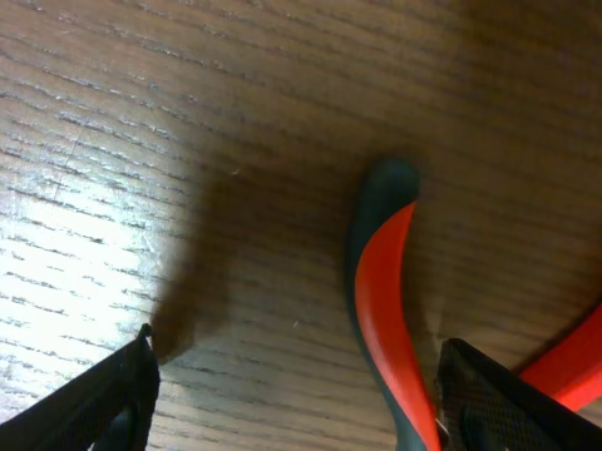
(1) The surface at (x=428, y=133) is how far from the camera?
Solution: Around 91 mm.
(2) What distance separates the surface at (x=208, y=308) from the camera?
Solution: 98 mm from the camera.
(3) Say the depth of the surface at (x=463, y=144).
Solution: About 92 mm.
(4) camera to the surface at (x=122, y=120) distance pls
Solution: That's 85 mm.
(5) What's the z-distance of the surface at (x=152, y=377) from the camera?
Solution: I'd estimate 94 mm.
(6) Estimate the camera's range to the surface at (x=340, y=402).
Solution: That's 109 mm.
